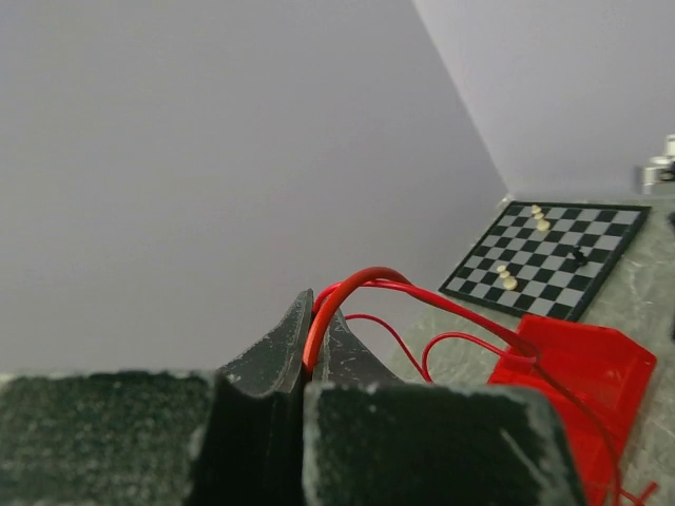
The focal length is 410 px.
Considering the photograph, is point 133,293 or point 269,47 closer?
point 133,293

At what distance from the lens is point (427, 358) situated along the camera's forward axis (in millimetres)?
857

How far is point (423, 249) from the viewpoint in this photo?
38.17 inches

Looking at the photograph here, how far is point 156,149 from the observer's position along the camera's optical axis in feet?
2.10

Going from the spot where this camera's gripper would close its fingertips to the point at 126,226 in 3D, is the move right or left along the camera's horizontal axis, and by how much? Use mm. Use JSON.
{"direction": "left", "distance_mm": 318}

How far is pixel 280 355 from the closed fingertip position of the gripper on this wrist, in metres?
0.06

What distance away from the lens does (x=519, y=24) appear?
78.0cm

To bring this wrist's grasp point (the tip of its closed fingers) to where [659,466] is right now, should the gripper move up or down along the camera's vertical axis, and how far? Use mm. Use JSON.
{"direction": "down", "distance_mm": 245}

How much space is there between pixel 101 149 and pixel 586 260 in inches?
33.49

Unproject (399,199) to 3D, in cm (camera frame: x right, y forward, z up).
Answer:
(14.0, 91.6, 12.4)

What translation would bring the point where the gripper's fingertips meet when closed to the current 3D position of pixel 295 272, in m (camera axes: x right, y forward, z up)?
(-0.072, 0.651, -0.015)

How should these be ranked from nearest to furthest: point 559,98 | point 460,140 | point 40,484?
1. point 40,484
2. point 559,98
3. point 460,140

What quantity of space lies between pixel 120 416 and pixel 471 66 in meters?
1.03

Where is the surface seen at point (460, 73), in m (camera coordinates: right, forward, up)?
(0.285, 0.941, 0.419)

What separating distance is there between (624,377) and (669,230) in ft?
1.14

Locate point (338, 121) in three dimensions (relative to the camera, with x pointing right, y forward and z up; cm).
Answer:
(0.4, 81.3, 26.4)

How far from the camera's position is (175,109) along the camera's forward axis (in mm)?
648

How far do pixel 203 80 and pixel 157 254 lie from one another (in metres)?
0.29

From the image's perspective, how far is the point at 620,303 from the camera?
693 mm

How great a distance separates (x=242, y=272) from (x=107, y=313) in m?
0.22

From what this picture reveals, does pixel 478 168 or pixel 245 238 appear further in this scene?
pixel 478 168

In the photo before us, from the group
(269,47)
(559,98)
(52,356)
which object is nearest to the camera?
(52,356)

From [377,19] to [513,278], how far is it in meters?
0.60

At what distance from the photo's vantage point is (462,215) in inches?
40.47

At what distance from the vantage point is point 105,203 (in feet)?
2.01

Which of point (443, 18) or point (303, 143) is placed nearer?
point (303, 143)

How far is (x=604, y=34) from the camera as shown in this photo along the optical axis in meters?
0.70
